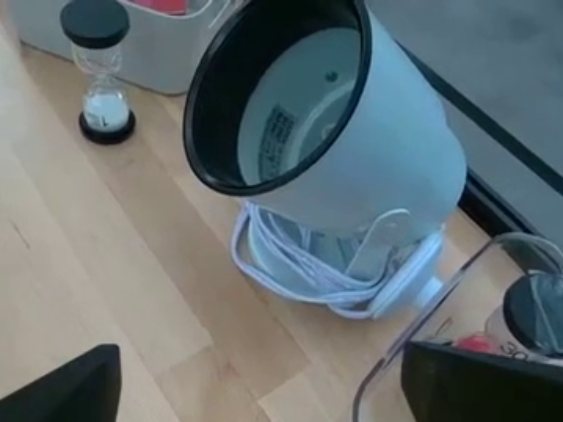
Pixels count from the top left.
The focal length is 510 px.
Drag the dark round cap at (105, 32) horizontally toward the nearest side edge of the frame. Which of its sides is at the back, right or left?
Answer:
right
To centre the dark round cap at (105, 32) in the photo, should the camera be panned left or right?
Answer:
left
